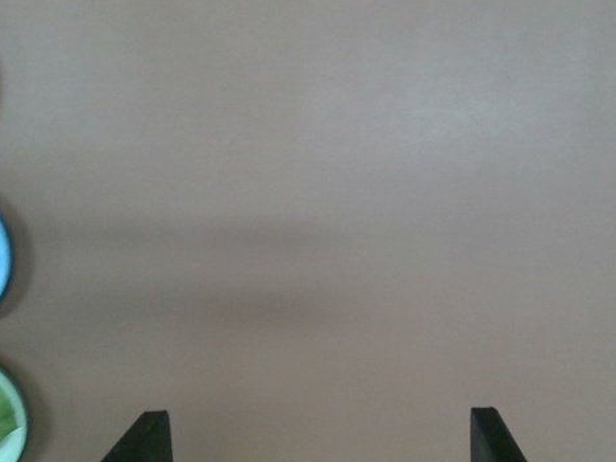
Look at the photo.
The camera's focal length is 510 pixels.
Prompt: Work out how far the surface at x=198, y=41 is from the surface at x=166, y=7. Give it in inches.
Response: Roughly 2.1 inches.

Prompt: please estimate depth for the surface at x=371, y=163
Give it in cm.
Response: Roughly 61.0 centimetres.

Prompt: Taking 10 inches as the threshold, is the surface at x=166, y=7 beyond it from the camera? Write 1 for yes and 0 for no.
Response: 1

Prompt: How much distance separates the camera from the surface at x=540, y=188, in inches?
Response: Roughly 23.3 inches.

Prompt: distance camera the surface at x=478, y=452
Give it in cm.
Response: Roughly 13.7 centimetres.

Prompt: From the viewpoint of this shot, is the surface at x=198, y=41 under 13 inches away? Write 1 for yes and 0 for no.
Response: 0

